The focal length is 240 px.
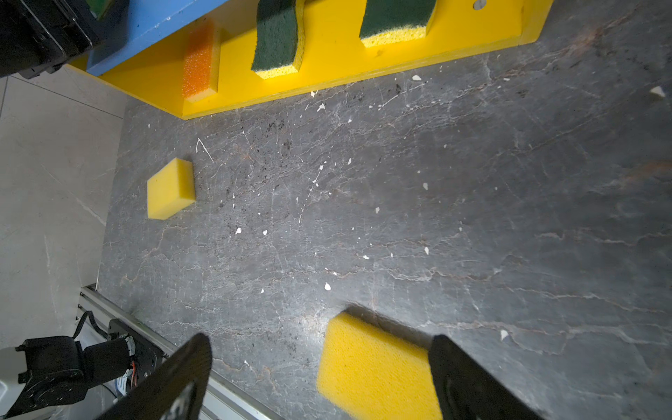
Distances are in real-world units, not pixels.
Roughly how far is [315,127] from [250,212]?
0.14 m

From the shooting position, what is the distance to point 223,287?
1.144 feet

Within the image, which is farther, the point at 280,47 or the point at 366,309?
the point at 280,47

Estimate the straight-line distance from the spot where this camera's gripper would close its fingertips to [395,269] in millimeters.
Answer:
154

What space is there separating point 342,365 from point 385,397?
0.140ft

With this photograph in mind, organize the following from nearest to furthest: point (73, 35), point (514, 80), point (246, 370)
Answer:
point (514, 80) → point (73, 35) → point (246, 370)

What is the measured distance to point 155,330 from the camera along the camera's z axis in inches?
16.74

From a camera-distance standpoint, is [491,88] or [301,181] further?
[301,181]

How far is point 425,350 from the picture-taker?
8.04 inches

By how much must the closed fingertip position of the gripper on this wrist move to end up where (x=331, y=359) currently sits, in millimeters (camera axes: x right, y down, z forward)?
(12, 84, 132)

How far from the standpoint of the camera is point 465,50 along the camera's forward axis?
21.2 cm

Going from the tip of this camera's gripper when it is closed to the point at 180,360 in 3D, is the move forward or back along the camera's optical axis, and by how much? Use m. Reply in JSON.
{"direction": "back", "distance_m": 0.022}

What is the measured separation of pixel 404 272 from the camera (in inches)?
8.90

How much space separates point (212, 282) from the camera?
0.36m

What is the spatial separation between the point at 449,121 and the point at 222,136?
1.089 ft

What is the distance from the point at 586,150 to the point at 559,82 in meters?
0.05

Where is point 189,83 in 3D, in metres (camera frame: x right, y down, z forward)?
(-0.222, -0.201, 0.397)

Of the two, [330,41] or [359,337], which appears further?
[330,41]

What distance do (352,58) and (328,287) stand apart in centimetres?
24.4

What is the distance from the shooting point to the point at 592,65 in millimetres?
175

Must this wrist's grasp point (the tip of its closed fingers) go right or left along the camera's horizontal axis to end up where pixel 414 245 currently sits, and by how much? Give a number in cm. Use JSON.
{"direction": "right", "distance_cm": 9.0}

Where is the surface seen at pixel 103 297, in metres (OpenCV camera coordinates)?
(-0.516, 0.194, 0.559)

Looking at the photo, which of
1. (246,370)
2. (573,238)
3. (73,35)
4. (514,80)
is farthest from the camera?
(246,370)

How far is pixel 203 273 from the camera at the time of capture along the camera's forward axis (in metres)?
0.38

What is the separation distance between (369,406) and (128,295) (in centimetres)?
52.5

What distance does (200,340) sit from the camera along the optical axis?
84 millimetres

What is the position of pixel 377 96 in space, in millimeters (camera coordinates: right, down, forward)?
(62, -117, 259)
